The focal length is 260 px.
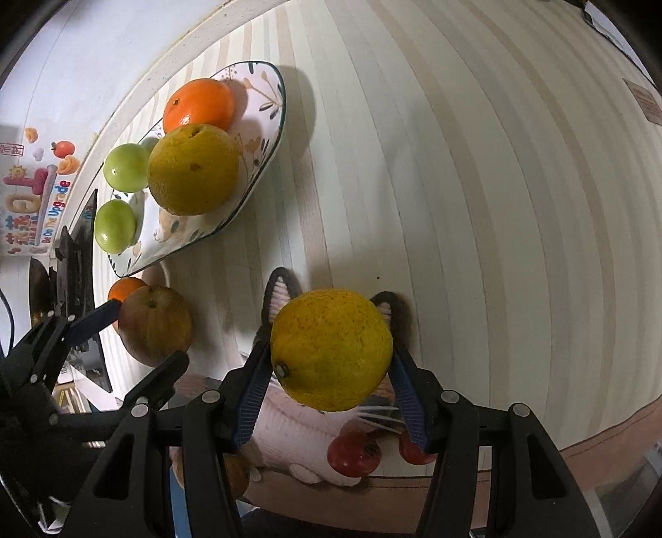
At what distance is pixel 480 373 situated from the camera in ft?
0.37

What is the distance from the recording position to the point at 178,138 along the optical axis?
0.11 m

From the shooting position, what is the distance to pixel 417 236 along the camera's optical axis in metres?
0.13

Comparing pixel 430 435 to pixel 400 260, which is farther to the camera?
pixel 400 260

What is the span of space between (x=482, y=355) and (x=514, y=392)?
34 millimetres

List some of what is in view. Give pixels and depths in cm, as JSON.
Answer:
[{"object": "yellow citrus", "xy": [331, 349], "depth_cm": 8.9}]

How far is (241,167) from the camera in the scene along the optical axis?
0.16 metres

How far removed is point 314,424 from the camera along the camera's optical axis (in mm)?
152

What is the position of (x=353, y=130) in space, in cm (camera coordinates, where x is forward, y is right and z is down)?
(13.8, 1.5, -9.2)

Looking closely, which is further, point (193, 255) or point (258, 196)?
point (193, 255)

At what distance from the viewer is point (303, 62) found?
15.0 centimetres

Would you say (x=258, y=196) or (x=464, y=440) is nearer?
(x=464, y=440)

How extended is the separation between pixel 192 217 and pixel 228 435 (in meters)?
0.17

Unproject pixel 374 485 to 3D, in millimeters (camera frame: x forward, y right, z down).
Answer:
(136, 32, 143)

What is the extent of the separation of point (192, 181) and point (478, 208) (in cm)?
15.3

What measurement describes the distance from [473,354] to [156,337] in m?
0.20

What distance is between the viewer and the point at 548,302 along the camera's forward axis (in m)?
0.10

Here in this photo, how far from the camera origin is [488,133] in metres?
0.11
